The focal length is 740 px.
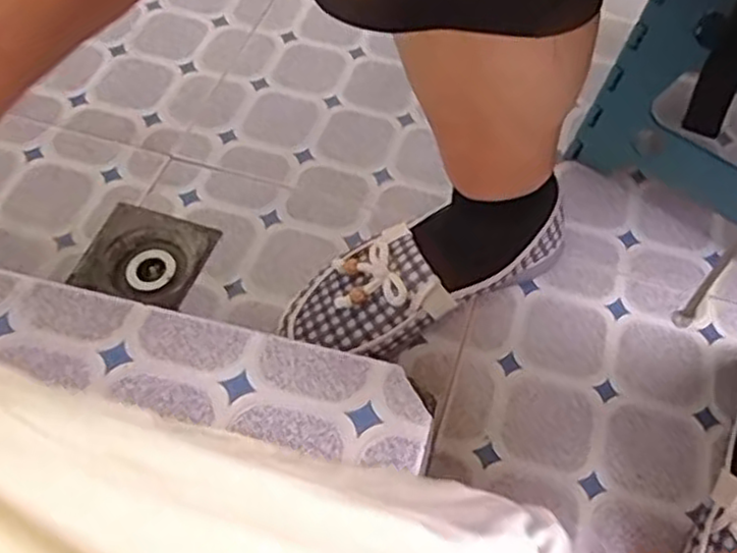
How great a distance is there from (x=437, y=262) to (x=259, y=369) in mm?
163

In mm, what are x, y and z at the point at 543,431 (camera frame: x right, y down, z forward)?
(127, 112, 530)

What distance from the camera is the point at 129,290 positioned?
0.620 meters

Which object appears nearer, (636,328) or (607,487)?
(607,487)

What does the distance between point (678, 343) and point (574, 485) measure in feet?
0.504

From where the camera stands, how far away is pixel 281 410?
42.2cm

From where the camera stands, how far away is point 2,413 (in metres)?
0.338

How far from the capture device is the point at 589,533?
49.2cm

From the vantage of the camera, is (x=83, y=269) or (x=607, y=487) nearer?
(x=607, y=487)

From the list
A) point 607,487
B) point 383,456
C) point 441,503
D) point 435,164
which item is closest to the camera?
point 441,503

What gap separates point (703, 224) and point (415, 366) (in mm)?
288

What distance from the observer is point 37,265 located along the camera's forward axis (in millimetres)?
621

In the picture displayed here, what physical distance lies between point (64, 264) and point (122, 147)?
12.8 cm

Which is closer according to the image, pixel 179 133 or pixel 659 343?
pixel 659 343

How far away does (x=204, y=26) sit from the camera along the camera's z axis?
2.518 ft

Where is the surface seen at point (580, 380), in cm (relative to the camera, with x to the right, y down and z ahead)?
(16.1, 7.9, 55.2)

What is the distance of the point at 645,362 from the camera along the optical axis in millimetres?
570

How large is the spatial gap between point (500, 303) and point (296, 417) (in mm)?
231

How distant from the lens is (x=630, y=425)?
0.534 m

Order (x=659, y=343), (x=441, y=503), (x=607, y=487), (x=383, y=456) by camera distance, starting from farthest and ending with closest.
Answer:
(x=659, y=343)
(x=607, y=487)
(x=383, y=456)
(x=441, y=503)

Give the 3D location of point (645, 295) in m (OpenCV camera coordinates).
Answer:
(0.228, 0.016, 0.593)

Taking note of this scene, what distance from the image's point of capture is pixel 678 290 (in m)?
0.592

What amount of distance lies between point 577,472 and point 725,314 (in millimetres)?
189
